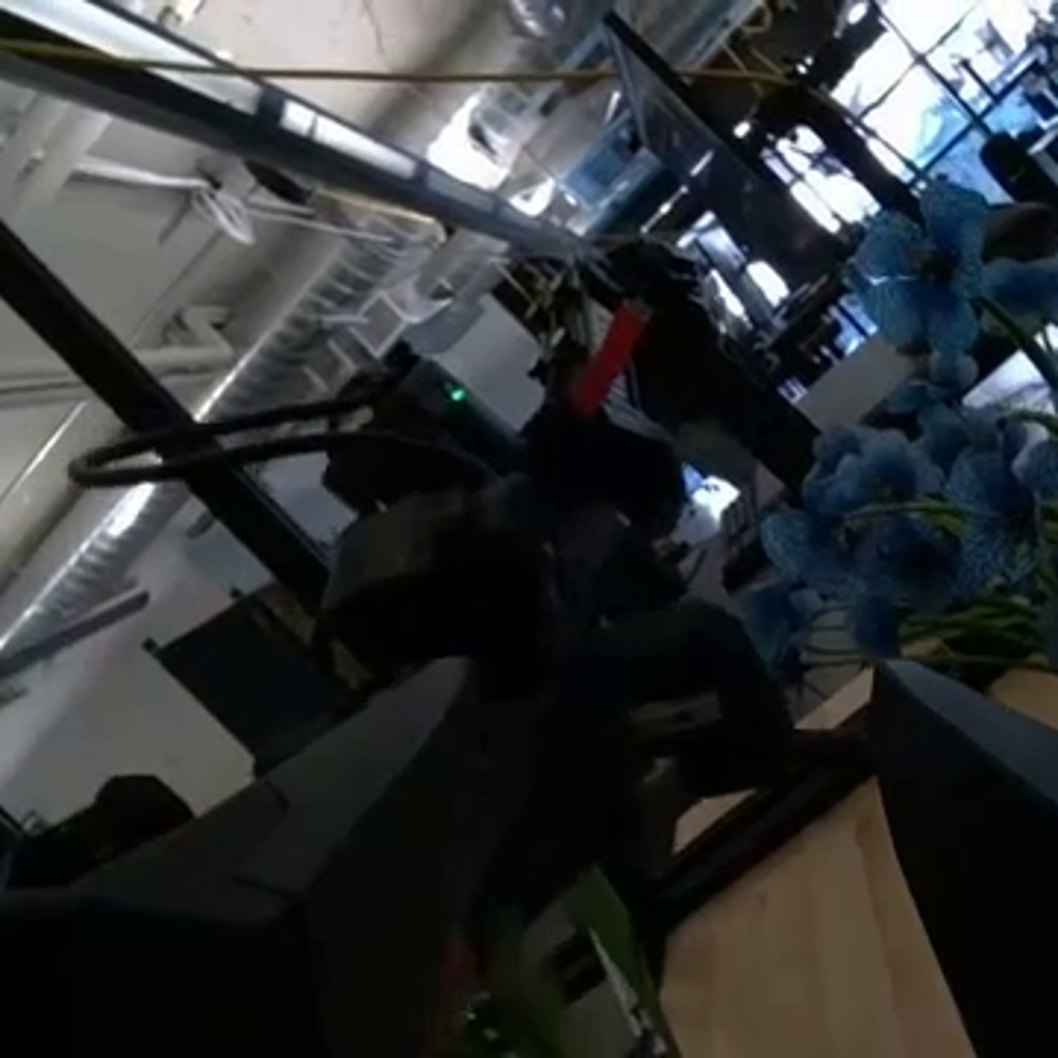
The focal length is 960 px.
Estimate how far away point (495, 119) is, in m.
4.751
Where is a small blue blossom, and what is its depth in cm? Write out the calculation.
Position in the image: (915, 277)
Edge pixels: (854, 261), (980, 271)
Apparent span = sqrt((980 - 854)^2 + (271 - 261)^2) = 126 px
Real span: about 2.7 cm
Depth = focal length * real span / apparent span = 960 * 2.7 / 126 = 20.6 cm
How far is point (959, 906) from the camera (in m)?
0.087
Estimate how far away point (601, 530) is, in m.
0.385
